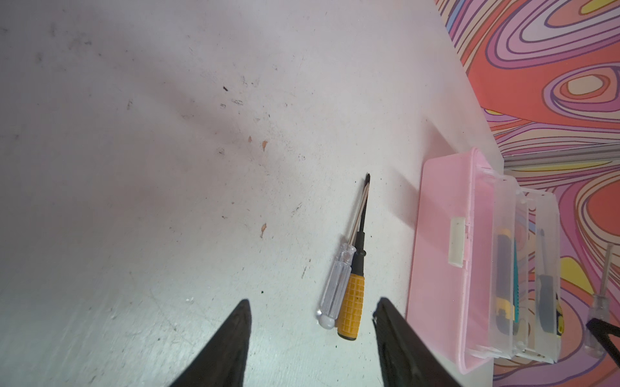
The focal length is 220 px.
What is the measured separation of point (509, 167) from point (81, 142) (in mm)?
1064

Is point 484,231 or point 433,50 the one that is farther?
point 433,50

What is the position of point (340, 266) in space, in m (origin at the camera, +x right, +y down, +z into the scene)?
(0.027, 0.070, 0.211)

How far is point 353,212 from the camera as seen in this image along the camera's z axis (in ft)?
0.80

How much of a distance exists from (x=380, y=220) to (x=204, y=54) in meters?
0.24

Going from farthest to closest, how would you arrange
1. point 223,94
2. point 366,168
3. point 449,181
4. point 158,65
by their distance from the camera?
point 449,181 → point 366,168 → point 223,94 → point 158,65

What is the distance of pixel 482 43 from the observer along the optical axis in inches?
18.95

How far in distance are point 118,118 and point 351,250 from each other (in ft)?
0.66

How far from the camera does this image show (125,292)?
0.12 meters

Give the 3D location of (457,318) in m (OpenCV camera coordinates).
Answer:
(0.170, 0.141, 0.253)

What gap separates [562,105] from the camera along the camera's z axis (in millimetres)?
558

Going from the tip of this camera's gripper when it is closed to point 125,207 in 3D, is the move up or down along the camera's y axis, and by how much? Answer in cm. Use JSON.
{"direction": "up", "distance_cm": 4.2}

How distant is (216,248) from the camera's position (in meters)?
0.15

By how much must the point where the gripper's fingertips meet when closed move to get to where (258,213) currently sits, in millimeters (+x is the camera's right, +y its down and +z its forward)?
(-42, -33, 78)

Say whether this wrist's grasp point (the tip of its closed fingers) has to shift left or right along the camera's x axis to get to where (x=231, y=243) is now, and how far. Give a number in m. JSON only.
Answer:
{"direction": "left", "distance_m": 0.058}

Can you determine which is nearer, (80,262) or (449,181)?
(80,262)

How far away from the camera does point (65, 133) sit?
0.354 ft

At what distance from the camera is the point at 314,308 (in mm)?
204

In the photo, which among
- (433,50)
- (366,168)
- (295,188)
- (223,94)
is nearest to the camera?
(223,94)

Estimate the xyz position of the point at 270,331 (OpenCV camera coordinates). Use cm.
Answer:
(-3.4, 10.7, 17.5)

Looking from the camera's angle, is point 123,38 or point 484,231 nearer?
point 123,38

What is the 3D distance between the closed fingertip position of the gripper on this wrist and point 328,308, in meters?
0.12

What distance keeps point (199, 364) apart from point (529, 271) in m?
0.51

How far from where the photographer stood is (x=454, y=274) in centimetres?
26.8

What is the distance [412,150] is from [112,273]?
35.3 centimetres

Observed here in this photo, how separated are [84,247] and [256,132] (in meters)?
0.12

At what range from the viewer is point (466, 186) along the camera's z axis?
0.29 metres
